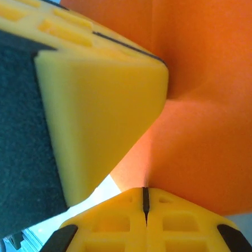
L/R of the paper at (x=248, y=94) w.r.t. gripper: right
